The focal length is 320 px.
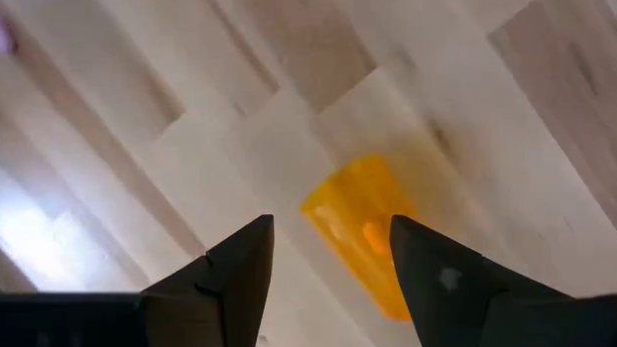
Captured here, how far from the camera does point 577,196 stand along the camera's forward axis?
0.500 ft

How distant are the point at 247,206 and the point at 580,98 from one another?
0.17 metres

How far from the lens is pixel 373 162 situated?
160 mm

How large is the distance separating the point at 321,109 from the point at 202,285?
11.7 centimetres

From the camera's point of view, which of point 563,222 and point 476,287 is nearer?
point 476,287

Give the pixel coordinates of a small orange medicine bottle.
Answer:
(359, 231)

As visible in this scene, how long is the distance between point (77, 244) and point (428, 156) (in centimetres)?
21.5

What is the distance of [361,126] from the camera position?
6.31 inches

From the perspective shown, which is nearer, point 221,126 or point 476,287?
point 476,287

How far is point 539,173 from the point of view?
153 mm

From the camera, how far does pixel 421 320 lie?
0.08m

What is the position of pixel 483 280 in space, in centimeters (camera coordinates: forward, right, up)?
(6.3, 3.5, -2.1)

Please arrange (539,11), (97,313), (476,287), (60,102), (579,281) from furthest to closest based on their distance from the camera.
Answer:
(60,102) → (579,281) → (539,11) → (476,287) → (97,313)

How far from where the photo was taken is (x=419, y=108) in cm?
15.5

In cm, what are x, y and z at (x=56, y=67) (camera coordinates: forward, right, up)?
(17.8, -14.1, 5.9)

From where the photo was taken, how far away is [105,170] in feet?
0.61

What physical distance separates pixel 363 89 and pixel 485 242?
3.92 inches

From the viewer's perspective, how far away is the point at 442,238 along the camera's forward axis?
0.09m
